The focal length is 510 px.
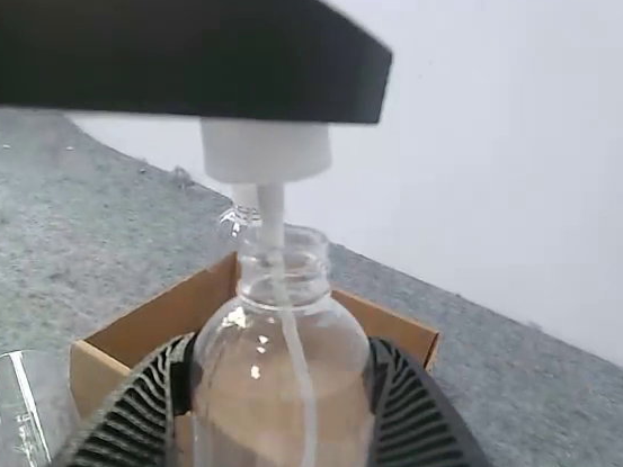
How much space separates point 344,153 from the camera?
1.776 feet

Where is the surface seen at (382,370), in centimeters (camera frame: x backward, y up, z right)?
(-11.5, -3.1, 1.6)

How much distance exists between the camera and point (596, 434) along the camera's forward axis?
0.37 metres

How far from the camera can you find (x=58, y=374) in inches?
11.40

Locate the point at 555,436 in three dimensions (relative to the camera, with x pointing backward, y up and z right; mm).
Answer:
(-361, -144, 173)

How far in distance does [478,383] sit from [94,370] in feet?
0.94

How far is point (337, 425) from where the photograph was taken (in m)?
0.11

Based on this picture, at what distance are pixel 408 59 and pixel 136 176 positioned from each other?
1.195ft

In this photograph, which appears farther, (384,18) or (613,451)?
(384,18)

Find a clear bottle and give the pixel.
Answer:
[270, 348]

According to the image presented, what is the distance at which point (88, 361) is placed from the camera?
24.8cm

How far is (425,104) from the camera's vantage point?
48.2cm

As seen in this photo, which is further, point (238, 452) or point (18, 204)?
point (18, 204)

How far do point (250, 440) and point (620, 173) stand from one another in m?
0.42

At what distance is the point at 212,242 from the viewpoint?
54.5 centimetres

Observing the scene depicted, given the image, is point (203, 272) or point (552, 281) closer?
point (203, 272)

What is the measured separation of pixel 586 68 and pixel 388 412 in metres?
0.41

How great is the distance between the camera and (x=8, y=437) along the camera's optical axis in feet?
0.84
